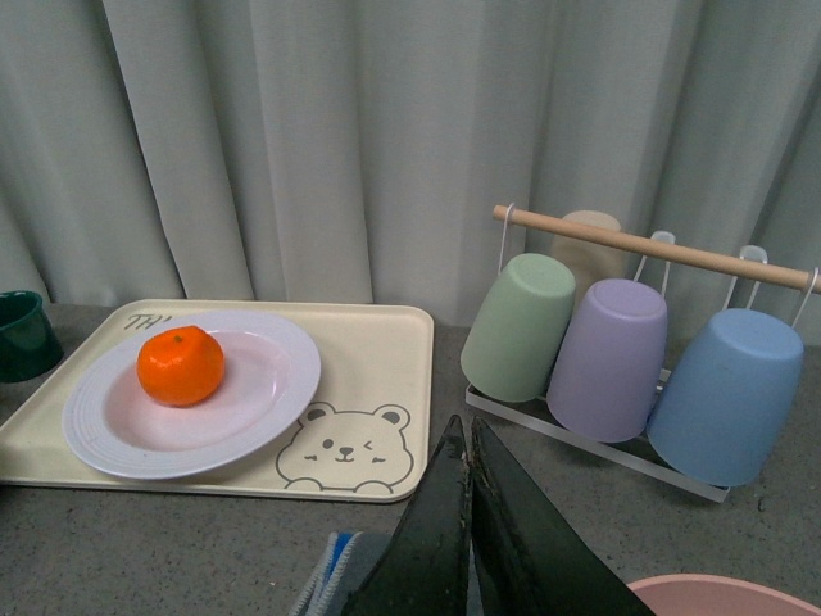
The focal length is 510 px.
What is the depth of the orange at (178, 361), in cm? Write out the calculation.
Real span ~ 7.0 cm
Edge pixels: (164, 333), (198, 400)
Apparent span = sqrt((198 - 164)**2 + (400 - 333)**2) = 75 px
Depth = focal length * real span / apparent span = 510 * 7.0 / 75 = 47.6 cm
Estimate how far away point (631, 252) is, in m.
0.414
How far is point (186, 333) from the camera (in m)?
0.479
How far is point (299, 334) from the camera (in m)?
0.528
